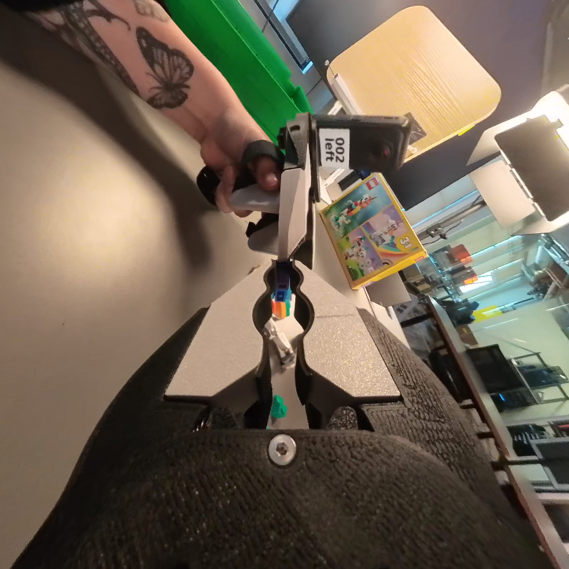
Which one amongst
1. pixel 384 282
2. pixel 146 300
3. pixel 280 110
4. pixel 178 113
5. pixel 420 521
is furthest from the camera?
pixel 384 282

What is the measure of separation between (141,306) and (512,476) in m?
2.311

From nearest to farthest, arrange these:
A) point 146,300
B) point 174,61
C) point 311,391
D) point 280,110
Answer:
1. point 311,391
2. point 146,300
3. point 174,61
4. point 280,110

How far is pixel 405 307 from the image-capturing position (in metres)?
2.307

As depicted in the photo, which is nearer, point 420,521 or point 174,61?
point 420,521

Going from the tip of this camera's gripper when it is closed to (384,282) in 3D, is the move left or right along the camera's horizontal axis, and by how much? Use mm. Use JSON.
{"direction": "right", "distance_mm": 260}

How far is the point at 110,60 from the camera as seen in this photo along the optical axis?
0.659ft

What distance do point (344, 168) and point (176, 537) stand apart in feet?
0.899

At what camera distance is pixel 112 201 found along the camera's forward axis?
17.4 centimetres

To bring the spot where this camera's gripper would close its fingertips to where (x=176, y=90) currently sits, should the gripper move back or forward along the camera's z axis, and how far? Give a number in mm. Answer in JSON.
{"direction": "forward", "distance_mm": 60}

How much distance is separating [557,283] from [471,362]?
4.152 meters

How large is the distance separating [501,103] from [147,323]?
2287mm

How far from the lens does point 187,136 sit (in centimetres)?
28.4

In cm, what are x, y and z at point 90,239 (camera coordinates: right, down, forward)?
(-12.2, -2.8, 15.0)

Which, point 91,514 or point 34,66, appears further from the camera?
point 34,66

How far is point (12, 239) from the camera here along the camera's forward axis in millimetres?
122

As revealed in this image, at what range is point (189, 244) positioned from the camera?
210 mm

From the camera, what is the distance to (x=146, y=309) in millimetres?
157

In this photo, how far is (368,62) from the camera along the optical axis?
21.50 inches

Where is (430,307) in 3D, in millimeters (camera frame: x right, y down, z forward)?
(1321, 210, 2156)

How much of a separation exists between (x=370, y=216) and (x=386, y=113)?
24.2 centimetres

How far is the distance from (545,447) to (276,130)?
2.212 meters

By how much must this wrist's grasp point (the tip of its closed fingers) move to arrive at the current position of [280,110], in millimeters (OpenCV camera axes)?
(-5, -232, 184)

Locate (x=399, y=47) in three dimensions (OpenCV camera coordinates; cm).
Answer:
(25.2, -52.2, 52.5)

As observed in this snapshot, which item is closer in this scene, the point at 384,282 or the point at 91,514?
the point at 91,514

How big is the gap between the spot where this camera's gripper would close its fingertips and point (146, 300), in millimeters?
95

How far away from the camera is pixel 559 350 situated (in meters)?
4.415
